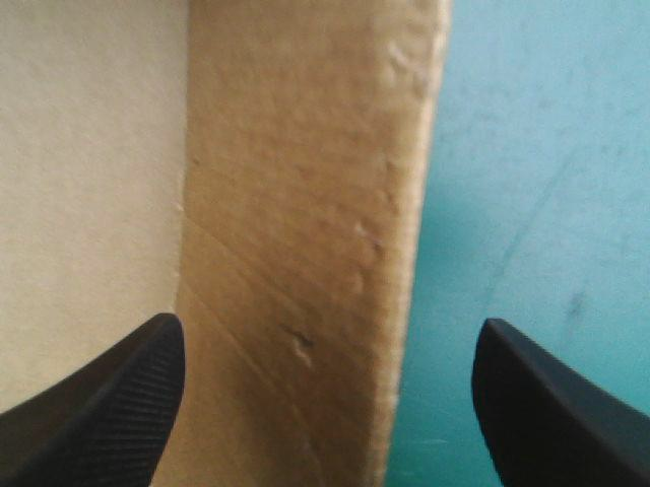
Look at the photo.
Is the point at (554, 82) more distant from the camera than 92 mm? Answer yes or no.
Yes.

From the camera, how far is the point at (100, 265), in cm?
It's roughly 19.5 cm from the lens.

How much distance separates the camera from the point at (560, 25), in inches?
Around 6.6 in.

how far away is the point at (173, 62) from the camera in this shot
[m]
The point at (173, 62) sits about 0.178 m away.

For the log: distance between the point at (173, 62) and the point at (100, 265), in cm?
8.2 cm or so.

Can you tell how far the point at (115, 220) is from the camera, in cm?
Somewhere near 19.1 cm.

